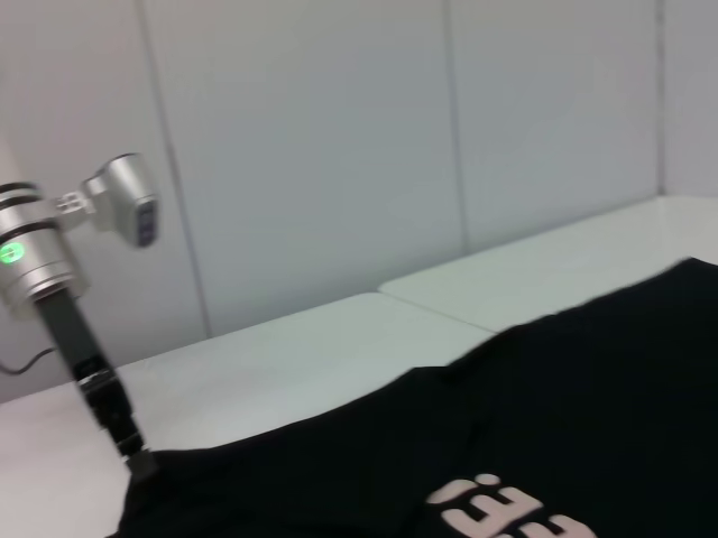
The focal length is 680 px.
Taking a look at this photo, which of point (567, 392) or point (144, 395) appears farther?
point (144, 395)

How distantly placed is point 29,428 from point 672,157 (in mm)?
1013

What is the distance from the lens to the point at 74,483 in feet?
1.732

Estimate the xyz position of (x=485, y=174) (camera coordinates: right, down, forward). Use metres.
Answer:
(0.176, -0.143, 1.004)

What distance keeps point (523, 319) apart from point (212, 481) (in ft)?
1.218

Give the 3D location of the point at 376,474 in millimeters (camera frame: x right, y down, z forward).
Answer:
(7, 140, 466)

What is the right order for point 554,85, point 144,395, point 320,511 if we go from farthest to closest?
point 554,85 > point 144,395 > point 320,511

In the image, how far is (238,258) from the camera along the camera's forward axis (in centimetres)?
86.6

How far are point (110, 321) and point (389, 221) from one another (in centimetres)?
38.7

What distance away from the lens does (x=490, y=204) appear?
1.022m

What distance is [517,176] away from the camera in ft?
3.384

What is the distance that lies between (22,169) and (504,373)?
1.795ft

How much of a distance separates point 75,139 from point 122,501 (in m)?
0.432

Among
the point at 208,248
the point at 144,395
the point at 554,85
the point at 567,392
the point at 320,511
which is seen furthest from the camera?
the point at 554,85

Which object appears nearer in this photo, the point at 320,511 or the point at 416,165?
the point at 320,511

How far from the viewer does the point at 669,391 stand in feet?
1.716

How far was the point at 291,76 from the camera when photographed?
2.769ft

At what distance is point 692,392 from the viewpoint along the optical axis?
516 millimetres

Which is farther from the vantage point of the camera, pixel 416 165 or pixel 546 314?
pixel 416 165

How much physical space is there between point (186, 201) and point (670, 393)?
568mm

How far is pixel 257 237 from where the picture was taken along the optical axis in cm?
87.1

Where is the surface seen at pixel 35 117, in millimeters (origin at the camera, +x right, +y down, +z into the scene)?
(-354, -165, 734)

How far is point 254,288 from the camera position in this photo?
88.3 cm
